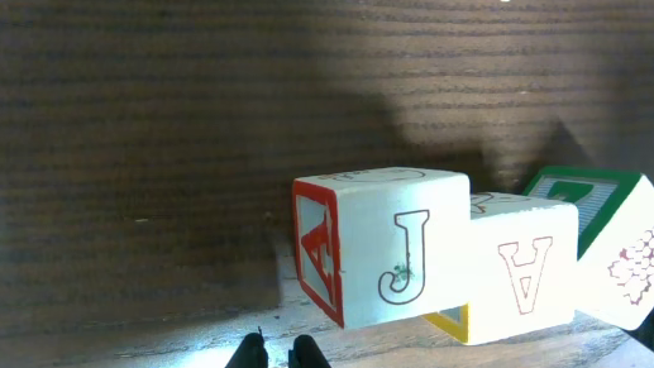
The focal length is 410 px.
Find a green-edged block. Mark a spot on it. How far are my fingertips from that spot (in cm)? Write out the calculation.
Where the fingertips would meet: at (275, 356), depth ≈ 9.5 cm
Green-edged block: at (628, 248), depth ≈ 10.1 cm
Forward = object depth - fingertip depth = 10.1 - 9.5 = 0.6 cm
Right of the fingertips ≈ 8.8 cm
Down from the fingertips ≈ -2.4 cm
Distance = √(forward² + right² + down²) = √(0.6² + 8.8² + (-2.4)²) = 9.1 cm
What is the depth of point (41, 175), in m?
0.091
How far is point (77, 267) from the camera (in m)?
0.096
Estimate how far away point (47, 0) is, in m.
0.086
